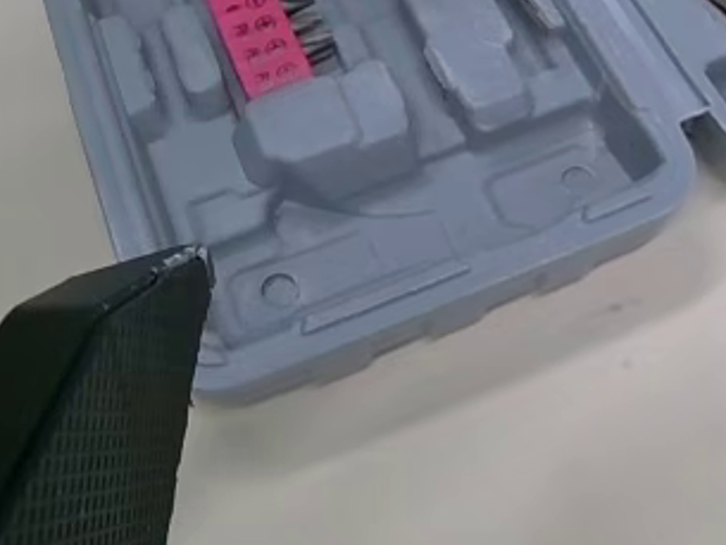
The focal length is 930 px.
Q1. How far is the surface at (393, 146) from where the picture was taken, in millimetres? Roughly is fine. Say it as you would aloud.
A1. two hundred five millimetres

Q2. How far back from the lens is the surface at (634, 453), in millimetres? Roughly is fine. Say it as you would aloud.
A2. one hundred eighty-eight millimetres

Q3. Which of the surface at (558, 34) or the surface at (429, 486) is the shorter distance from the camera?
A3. the surface at (429, 486)

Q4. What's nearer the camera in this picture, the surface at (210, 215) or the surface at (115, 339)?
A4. the surface at (115, 339)

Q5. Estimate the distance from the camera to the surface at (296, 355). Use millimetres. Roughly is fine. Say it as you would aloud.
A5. one hundred eighty-two millimetres

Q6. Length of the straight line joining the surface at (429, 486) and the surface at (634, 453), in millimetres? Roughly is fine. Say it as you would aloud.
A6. forty-two millimetres

